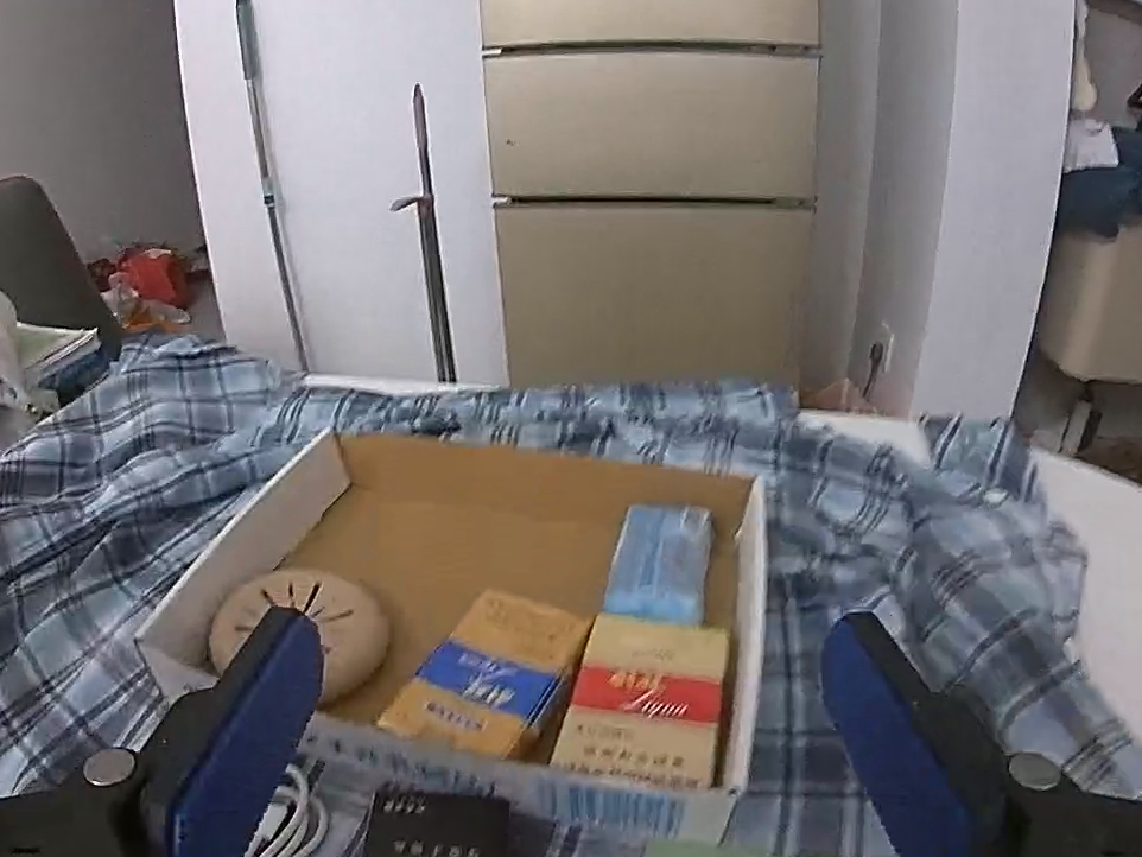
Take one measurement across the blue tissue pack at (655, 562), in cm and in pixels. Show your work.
True size ≈ 4.3 cm
Edges: (613, 557), (707, 569)
Apparent size = √((707 − 613)² + (569 − 557)²) = 95 px
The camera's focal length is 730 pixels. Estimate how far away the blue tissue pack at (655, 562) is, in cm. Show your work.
Depth = focal length × true size / apparent size = 730 × 4.3 / 95 = 33.0 cm
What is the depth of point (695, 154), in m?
1.064
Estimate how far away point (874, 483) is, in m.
0.364
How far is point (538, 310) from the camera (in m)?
1.229
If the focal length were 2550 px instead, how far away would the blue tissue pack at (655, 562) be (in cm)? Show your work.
Depth = focal length × true size / apparent size = 2550 × 4.3 / 95 = 115.4 cm
